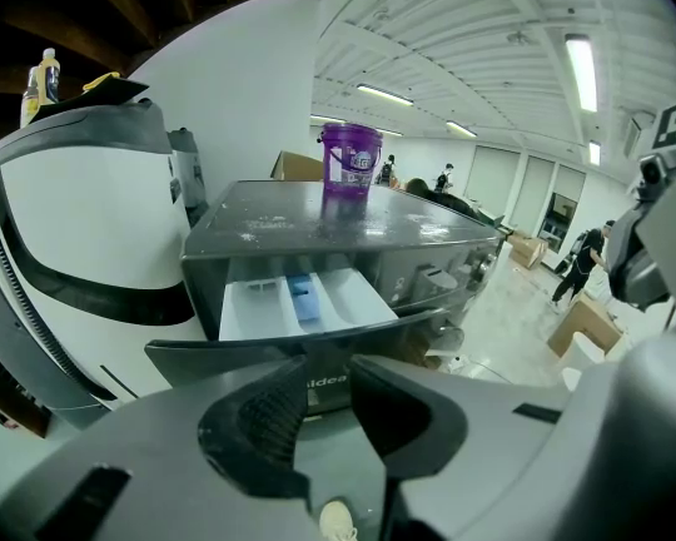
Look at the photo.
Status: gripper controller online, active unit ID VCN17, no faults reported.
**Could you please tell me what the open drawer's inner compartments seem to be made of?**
They seem to be made of white plastic, with a blue plastic piece in the middle.

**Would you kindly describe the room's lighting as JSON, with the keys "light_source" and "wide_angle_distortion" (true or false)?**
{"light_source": "ceiling strip lights", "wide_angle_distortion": true}

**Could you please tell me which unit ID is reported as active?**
The active unit ID is VCN17.

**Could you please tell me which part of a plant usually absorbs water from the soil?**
The roots

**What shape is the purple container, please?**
Roughly cylindrical, like a bucket

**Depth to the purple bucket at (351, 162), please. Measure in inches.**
18.0 in

